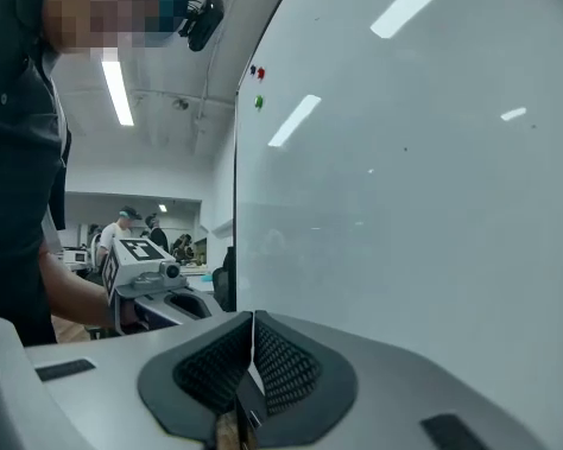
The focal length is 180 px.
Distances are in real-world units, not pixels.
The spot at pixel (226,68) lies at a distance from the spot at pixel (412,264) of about 239.2 cm.
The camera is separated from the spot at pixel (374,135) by 14.3 cm.
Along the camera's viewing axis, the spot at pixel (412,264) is 11.5 cm out.
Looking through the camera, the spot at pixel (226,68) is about 156.6 cm away.
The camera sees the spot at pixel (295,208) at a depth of 25.2 cm.
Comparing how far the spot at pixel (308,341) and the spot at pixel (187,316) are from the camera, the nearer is the spot at pixel (308,341).
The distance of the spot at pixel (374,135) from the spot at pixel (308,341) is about 16.3 cm.
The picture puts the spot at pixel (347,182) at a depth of 17.2 cm.
